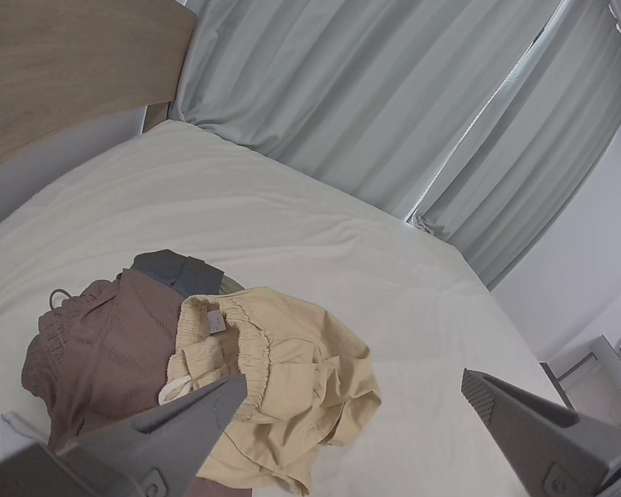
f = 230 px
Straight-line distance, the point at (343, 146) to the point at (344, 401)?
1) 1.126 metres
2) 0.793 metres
1)
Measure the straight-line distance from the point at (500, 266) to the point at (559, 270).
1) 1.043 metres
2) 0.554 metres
2)
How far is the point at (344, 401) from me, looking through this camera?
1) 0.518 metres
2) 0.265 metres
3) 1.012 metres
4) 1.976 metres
2)
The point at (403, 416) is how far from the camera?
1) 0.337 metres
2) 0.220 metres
1)
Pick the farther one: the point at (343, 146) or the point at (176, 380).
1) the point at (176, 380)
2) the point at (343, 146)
2)
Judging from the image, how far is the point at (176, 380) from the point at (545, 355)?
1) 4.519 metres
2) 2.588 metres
2)
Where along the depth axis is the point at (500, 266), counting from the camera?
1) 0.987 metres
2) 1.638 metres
2)
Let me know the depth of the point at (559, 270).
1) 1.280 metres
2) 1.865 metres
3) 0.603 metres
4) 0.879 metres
1)
